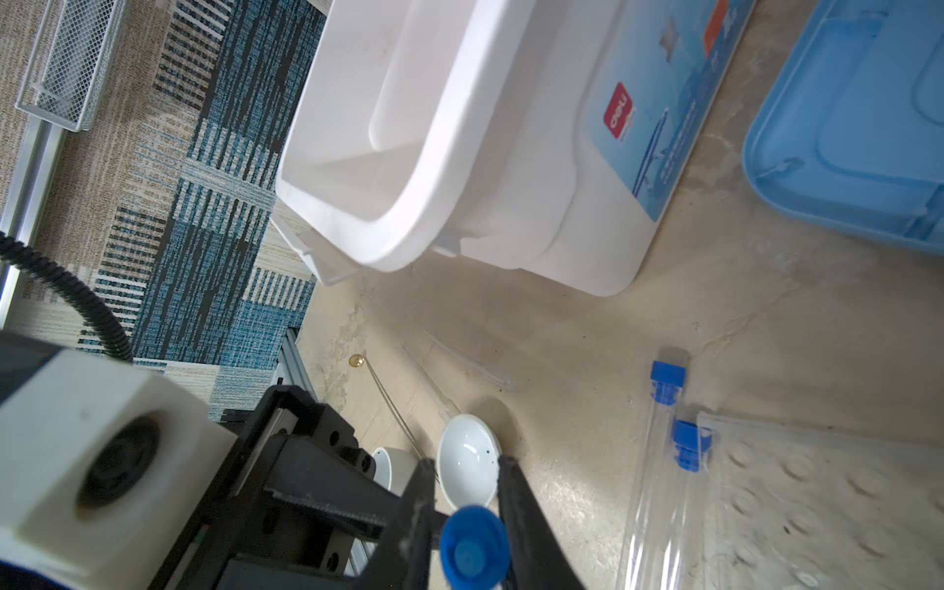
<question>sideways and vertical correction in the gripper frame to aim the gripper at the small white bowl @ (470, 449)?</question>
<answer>0.005 meters right and 0.141 meters down</answer>
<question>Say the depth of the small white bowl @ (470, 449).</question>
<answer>0.269 meters</answer>
